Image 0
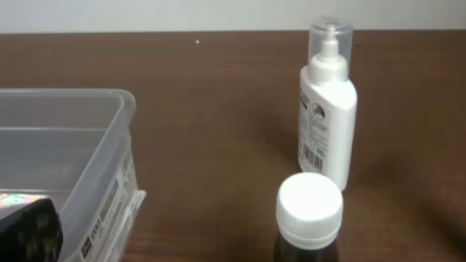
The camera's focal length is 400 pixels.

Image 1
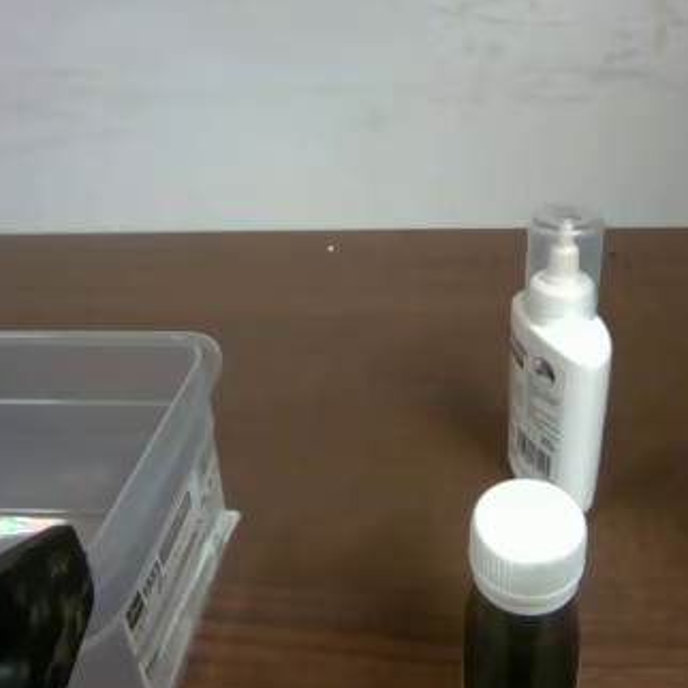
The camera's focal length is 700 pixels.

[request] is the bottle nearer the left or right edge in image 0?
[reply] Right
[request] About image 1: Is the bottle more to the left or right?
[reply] Right
